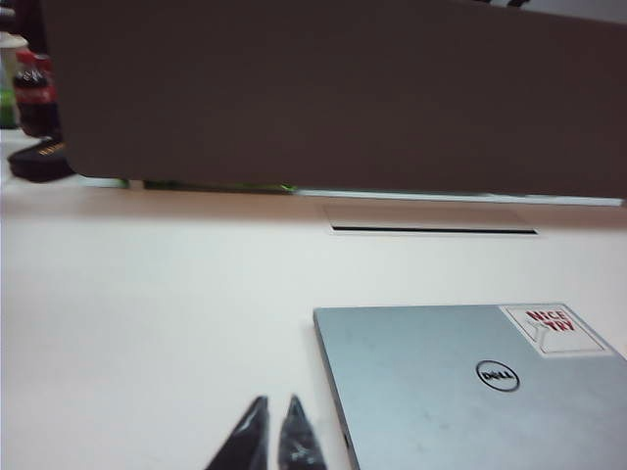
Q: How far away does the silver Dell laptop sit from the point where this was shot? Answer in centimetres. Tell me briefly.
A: In camera coordinates, the silver Dell laptop has a depth of 42.4 cm.
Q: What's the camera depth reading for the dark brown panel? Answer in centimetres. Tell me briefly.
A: From the viewpoint of this photo, the dark brown panel is 75.3 cm away.
